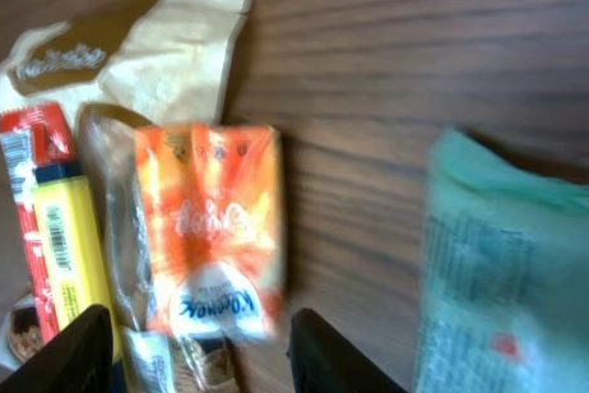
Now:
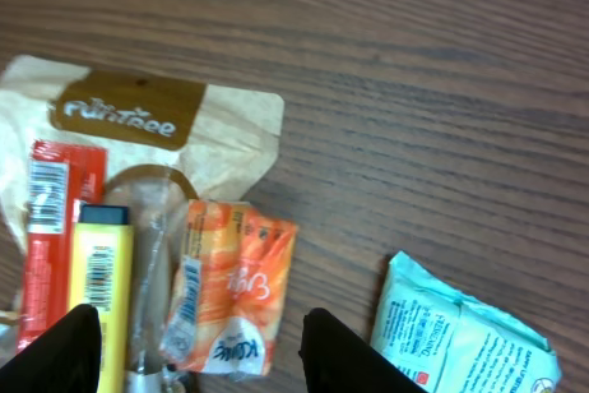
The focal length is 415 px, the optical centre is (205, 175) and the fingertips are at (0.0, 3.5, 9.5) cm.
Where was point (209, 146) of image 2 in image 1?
[134, 60]
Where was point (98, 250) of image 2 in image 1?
[50, 211]
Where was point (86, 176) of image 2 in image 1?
[50, 135]
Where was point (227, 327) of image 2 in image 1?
[194, 277]
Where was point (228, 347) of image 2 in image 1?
[202, 301]
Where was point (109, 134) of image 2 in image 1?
[50, 85]
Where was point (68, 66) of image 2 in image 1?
[51, 27]
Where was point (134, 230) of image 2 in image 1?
[89, 180]
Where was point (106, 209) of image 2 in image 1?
[49, 167]
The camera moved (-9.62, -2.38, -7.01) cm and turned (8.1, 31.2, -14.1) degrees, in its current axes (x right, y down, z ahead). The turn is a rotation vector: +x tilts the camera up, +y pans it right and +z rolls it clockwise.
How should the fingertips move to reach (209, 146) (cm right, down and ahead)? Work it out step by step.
In image 1: (134, 60)
Lens distortion: small
Corrected for the turn = (134, 60) rotated by (-8.1, -31.2, 14.1) degrees = (-108, 51)
Disparity in x = -108 - 209 = -317 px
Pixels from centre = -108 - 205 = -313 px
Depth = (focal length · move right - pixels from centre · move ahead) / disparity = (415 · (-9.62) - (-313) · (-7.01)) / (-317) = (-3992.3 - 2194.13) / (-317) = -6186.43 / (-317) = 19.5 cm
Right of the camera = (x - centre x) · depth / focal length = (209 - 205) · 19.5 / 415 = 0.2 cm
Down from the camera = (y - centre y) · depth / focal length = (146 - 175) · 19.5 / 415 = -1.4 cm
From the fingertips = (right, down, depth) - fingertips = (0.2, -1.4, 19.5) - (0.0, 3.5, 9.5) = (0.2, -4.9, 10.0) cm
Between the fingers? no
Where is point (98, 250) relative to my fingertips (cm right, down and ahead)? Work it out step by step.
In image 1: (50, 211)
Lens distortion: small
Corrected for the turn = (50, 211) rotated by (-8.1, -31.2, 14.1) degrees = (-344, 208)
Disparity in x = -344 - 98 = -442 px
Pixels from centre = -344 - 205 = -549 px
Depth = (focal length · move right - pixels from centre · move ahead) / disparity = (415 · (-9.62) - (-549) · (-7.01)) / (-442) = (-3992.3 - 3848.49) / (-442) = -7840.79 / (-442) = 17.7 cm
Right of the camera = (x - centre x) · depth / focal length = (98 - 205) · 17.7 / 415 = -4.6 cm
Down from the camera = (y - centre y) · depth / focal length = (250 - 175) · 17.7 / 415 = 3.2 cm
From the fingertips = (right, down, depth) - fingertips = (-4.6, 3.2, 17.7) - (0.0, 3.5, 9.5) = (-4.6, -0.3, 8.2) cm
Between the fingers? no
